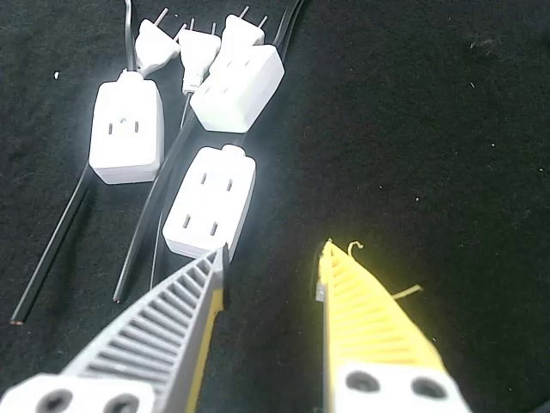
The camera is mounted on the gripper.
What is the true length of the outlet socket, not its size in pixels? In cm, please. Leave out the unit.
5.6
How far should the jaws open to grab the outlet socket? In cm, please. Leave out the unit.
3.0
Estimate the distance that separates the counter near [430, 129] and the outlet socket near [210, 202]. In cm, please. Leave out the unit.
13.2
Tell which is farther away: the outlet socket or the counter.
counter
